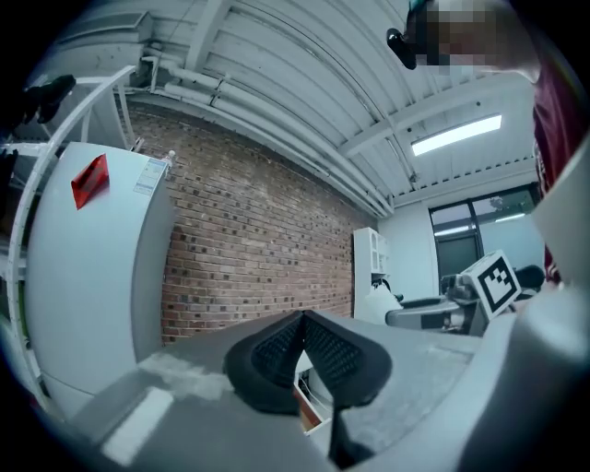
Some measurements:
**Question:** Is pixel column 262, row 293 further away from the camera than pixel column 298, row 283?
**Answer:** no

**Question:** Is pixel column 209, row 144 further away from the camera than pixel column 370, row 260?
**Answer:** no

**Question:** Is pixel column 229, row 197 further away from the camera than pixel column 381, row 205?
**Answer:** no

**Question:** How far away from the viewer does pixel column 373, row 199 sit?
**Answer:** approx. 2.20 m

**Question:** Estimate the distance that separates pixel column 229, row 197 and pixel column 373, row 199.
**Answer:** approx. 2.24 m

